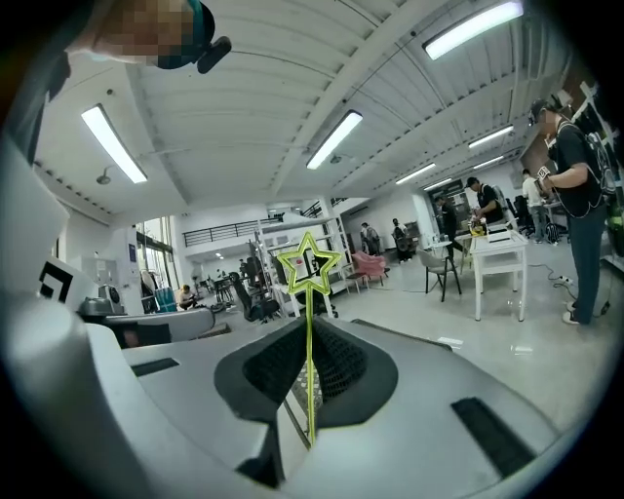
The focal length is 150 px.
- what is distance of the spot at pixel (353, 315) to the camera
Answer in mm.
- 2128 mm
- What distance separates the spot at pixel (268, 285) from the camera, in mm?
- 2911 mm
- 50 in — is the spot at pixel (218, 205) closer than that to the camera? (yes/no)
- no
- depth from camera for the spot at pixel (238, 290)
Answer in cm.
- 204.4 cm
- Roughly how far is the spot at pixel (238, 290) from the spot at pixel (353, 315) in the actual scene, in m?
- 1.809 m
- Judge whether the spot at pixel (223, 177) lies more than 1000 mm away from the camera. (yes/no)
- yes
